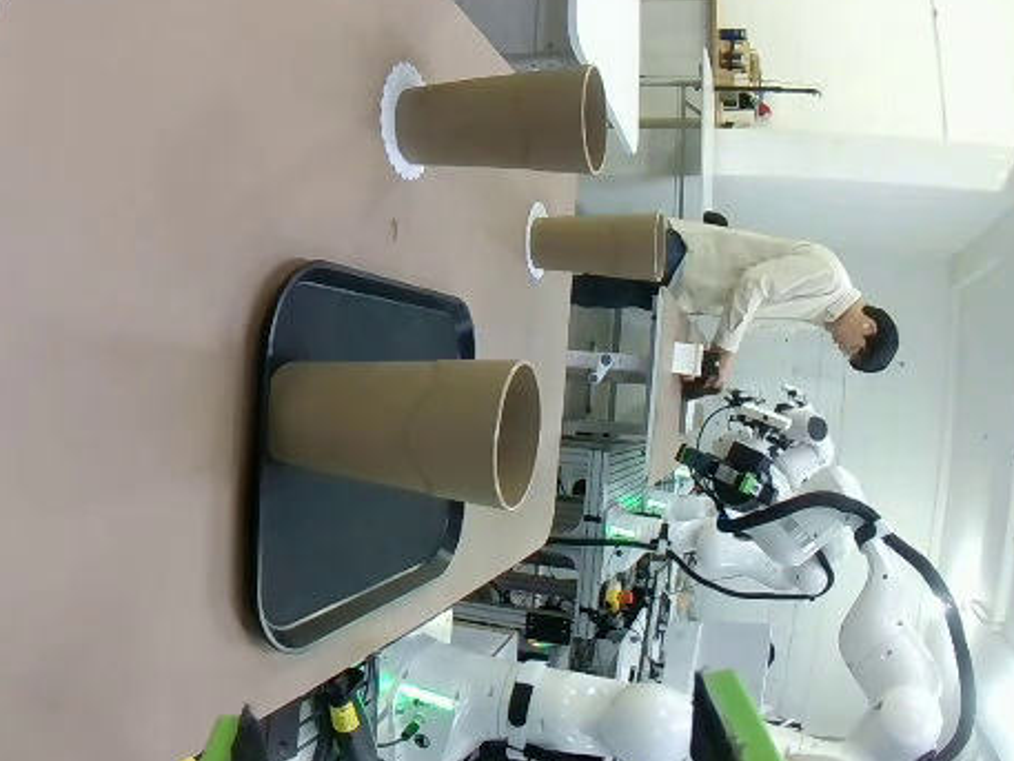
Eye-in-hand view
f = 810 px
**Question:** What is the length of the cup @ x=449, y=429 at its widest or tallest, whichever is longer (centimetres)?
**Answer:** In real life, the cup @ x=449, y=429 is about 16.7 cm long.

